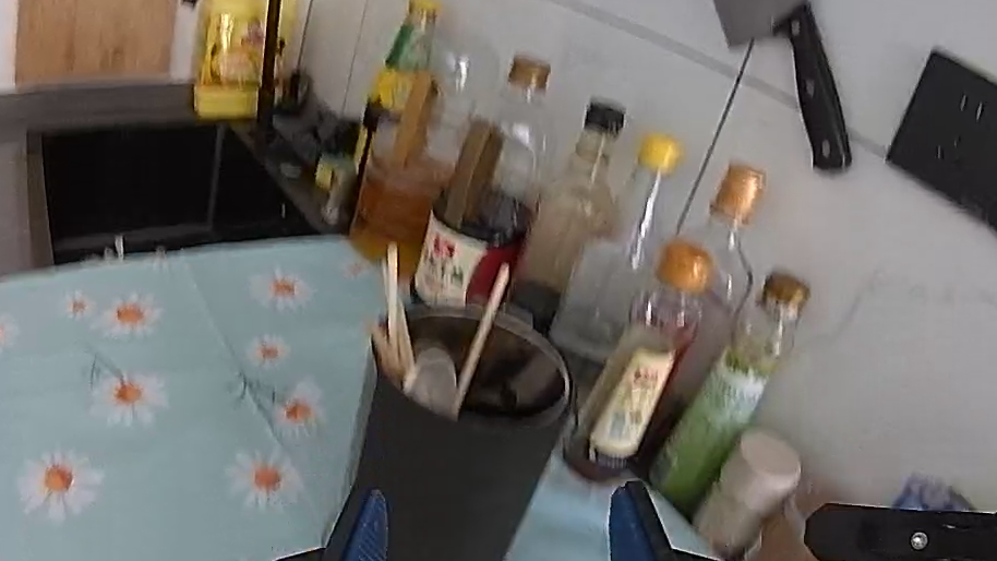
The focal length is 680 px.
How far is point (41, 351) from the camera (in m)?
0.46
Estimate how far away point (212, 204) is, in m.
1.03
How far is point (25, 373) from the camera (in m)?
0.43
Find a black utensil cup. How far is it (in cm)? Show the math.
Pixel: (458, 482)
Edges: (361, 444), (539, 476)
Apparent size = sqrt((539 - 361)^2 + (476 - 444)^2) = 181 px
Actual size ≈ 9.1 cm
Depth = focal length * actual size / apparent size = 680 * 9.1 / 181 = 34.2 cm
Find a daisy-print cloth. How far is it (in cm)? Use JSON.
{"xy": [168, 414], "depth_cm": 45.5}
